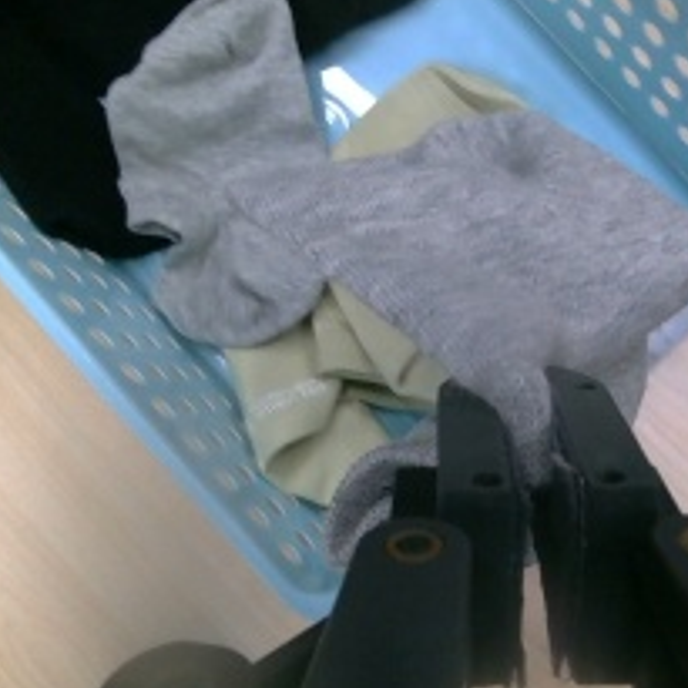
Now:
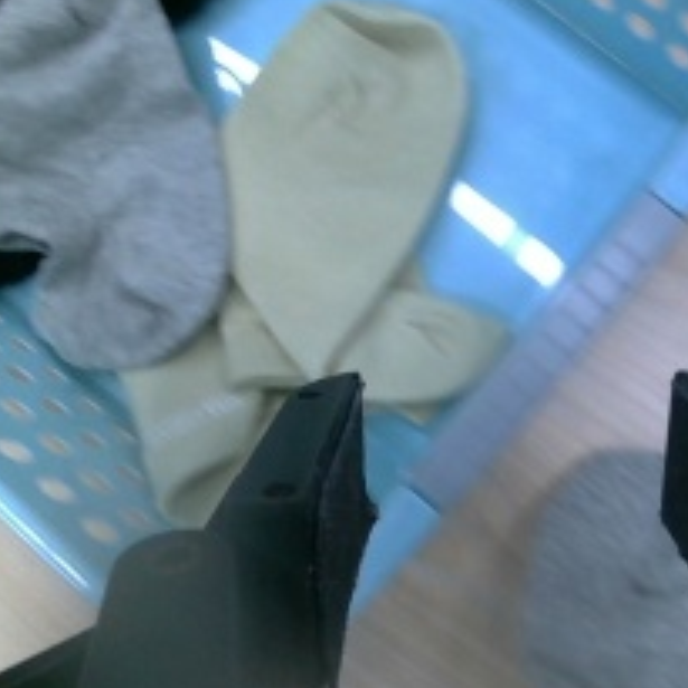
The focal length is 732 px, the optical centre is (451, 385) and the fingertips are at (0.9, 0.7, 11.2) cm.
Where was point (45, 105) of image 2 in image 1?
[192, 118]
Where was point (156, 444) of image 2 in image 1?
[258, 414]
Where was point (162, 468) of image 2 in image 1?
[264, 434]
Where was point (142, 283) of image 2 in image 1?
[254, 278]
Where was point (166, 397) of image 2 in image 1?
[265, 375]
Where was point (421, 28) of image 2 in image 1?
[511, 105]
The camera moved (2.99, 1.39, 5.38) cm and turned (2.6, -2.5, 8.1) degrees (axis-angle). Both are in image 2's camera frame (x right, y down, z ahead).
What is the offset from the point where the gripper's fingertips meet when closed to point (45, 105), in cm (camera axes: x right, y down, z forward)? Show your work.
In image 1: (192, 118)
Lens distortion: small
Corrected for the turn = (192, 118) rotated by (-2.6, 2.5, -8.1) degrees = (199, 194)
Shift in x = 199 - 45 = 154 px
Pixels from centre = 199 - 451 = -252 px
Depth = (focal length * move right - pixels from centre * move ahead) / shift = (732 * 2.99 - (-252) * 5.38) / 154 = (2188.68 - (-1355.76)) / 154 = 3544.44 / 154 = 23.0 cm
Right of the camera ~ -12.9 cm
Down from the camera ~ -8.9 cm
Offset = (right, down, depth) - fingertips = (-12.9, -8.9, 23.0) - (0.9, 0.7, 11.2) = (-13.8, -9.6, 11.8) cm
If I closed now, would that point be between the fingertips? no
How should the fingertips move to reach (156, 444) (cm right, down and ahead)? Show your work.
In image 1: (258, 414)
Lens distortion: small
Corrected for the turn = (258, 414) rotated by (-2.6, 2.5, -8.1) degrees = (299, 471)
Shift in x = 299 - 156 = 143 px
Pixels from centre = 299 - 451 = -152 px
Depth = (focal length * move right - pixels from centre * move ahead) / shift = (732 * 2.99 - (-152) * 5.38) / 143 = (2188.68 - (-817.76)) / 143 = 3006.44 / 143 = 21.0 cm
Right of the camera = (x - centre x) * depth / focal length = (156 - 451) * 21.0 / 732 = -8.5 cm
Down from the camera = (y - centre y) * depth / focal length = (444 - 385) * 21.0 / 732 = 1.7 cm
Offset = (right, down, depth) - fingertips = (-8.5, 1.7, 21.0) - (0.9, 0.7, 11.2) = (-9.4, 1.0, 9.8) cm
If I closed now, would that point be between the fingertips? no
